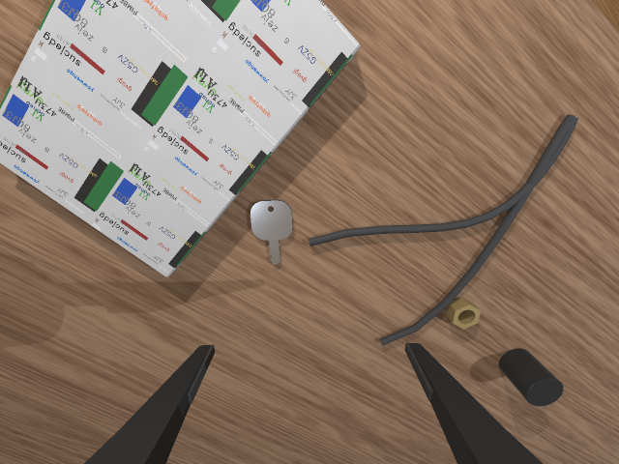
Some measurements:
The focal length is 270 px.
Query: Which has the larger depth value, the book @ (163,108) or the nut @ (465,317)?
A: the book
B: the nut
Result: B
Query: Give the depth of the cylinder @ (530,377) relative to the camera.
A: 20 cm
B: 42 cm
Result: A
Query: Judging by depth only, is the key @ (272,224) nearer to the viewer than the spot at (213,136)?
A: No
B: Yes
Result: A
Query: Is the spot at (504,286) in front of the spot at (526,70), as seen from the camera?
A: No
B: Yes
Result: A
Query: Is the spot at (432,304) less than 53 cm away from where the picture was taken?
A: No
B: Yes
Result: B
Query: what's the real distance the key @ (272,224) to the nut @ (465,317)
A: 33 cm
B: 17 cm
C: 67 cm
Result: B
Query: Distance of the spot at (312,453) from the lens?
A: 48 cm
B: 27 cm
Result: B
Query: Tell me the distance from the viewpoint to the spot at (163,332).
A: 5 cm
B: 22 cm
C: 11 cm
D: 3 cm
Result: B
